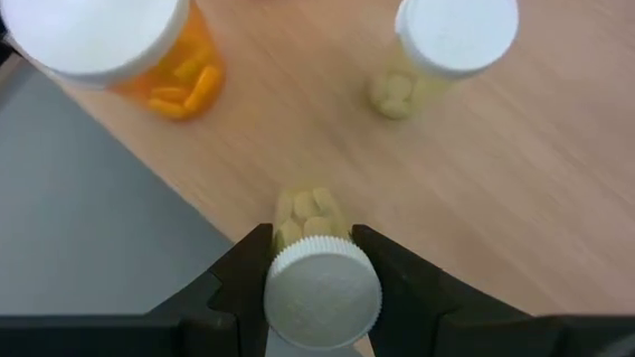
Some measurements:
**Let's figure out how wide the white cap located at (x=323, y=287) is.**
0.025 metres

